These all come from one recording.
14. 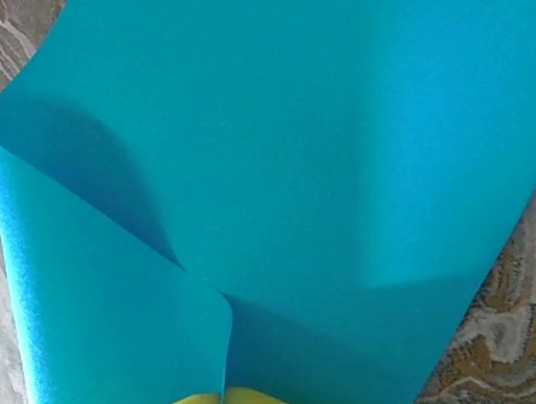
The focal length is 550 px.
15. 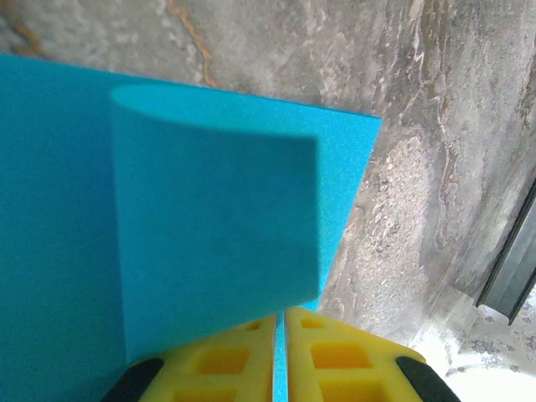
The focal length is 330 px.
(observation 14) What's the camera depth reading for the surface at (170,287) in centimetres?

9.9 centimeters.

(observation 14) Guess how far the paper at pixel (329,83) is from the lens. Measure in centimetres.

9.5 centimeters.

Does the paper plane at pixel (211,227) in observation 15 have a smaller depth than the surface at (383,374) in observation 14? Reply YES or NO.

YES.

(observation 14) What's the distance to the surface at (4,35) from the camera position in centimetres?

12.3 centimeters.

